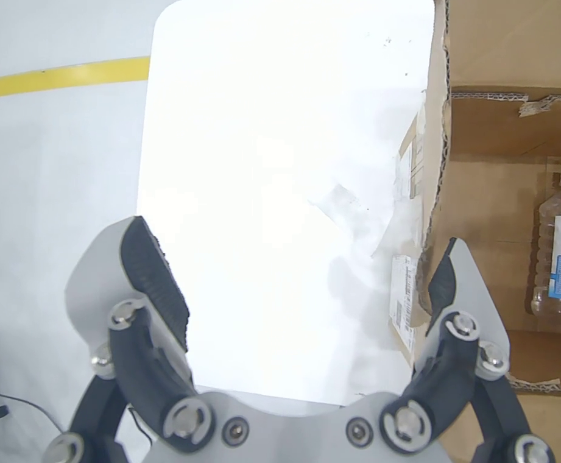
Which is further into the scene, point <110, 159> or point <179, 268>?
=> Looks like point <110, 159>.
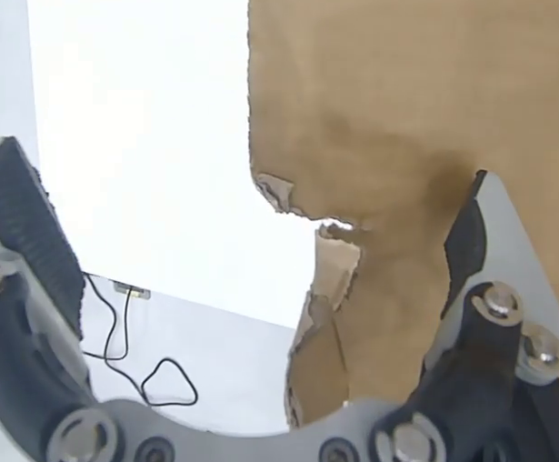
Which is further into the scene, point <475, 148> or point <187, 316>?
=> Looks like point <187, 316>.
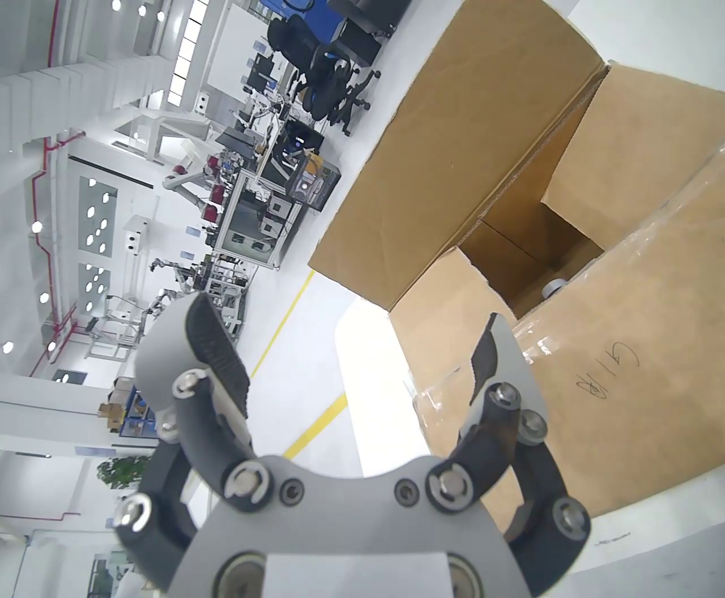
Which is further into the scene, point <94, 286> or point <474, 430>?
=> Looks like point <94, 286>.
